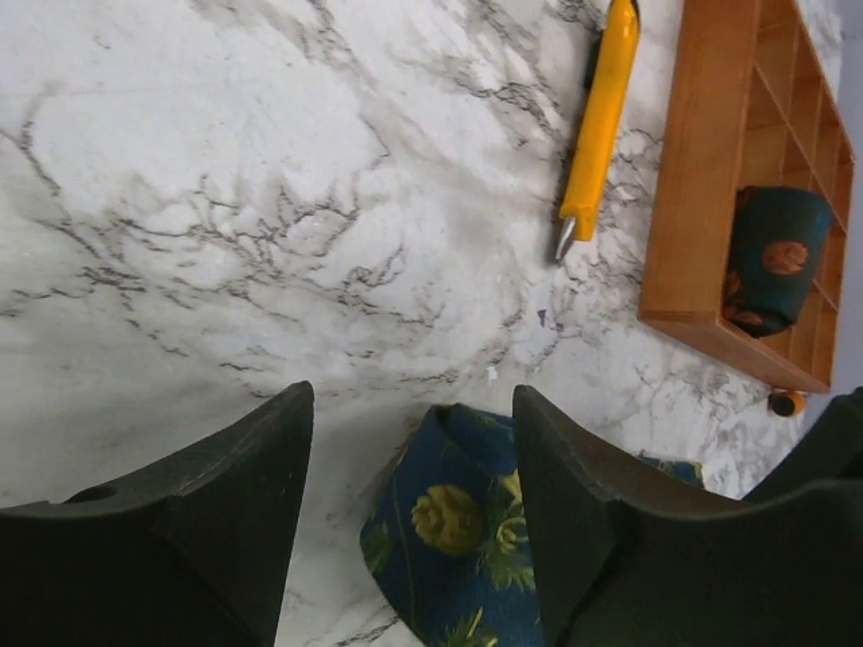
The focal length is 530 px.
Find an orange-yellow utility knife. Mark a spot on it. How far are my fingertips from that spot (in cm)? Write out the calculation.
Where the fingertips would meet: at (411, 397), depth ~ 14.9 cm
Orange-yellow utility knife: at (595, 147), depth ~ 26.2 cm
Ahead = object depth - fingertip depth = 26.2 - 14.9 = 11.3 cm
Right of the fingertips ~ 8.6 cm
Down from the fingertips ~ -11.0 cm
Straight-line distance = sqrt(ahead**2 + right**2 + down**2) = sqrt(11.3**2 + 8.6**2 + (-11.0)**2) = 18.0 cm
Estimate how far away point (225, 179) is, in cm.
15.7
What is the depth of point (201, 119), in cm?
15.1
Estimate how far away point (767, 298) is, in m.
0.295
